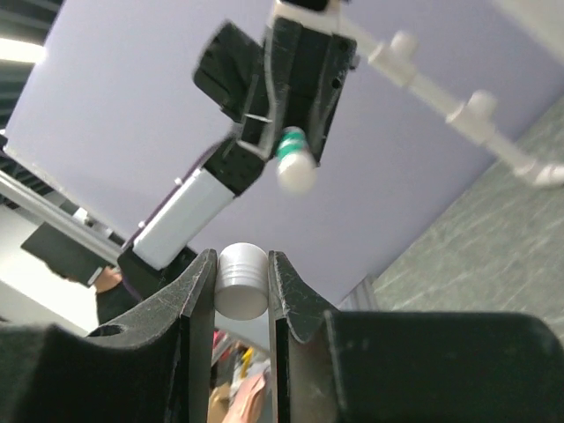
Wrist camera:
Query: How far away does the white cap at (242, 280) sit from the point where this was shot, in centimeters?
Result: Approximately 13.0 cm.
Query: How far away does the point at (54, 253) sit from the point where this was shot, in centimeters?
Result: Approximately 96.9 cm.
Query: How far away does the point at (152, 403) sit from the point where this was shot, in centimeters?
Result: Approximately 6.0 cm.
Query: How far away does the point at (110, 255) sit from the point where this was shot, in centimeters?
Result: Approximately 85.4 cm.
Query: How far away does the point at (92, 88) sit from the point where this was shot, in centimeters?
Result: Approximately 80.9 cm.
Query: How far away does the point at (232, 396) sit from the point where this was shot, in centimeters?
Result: Approximately 110.6 cm.
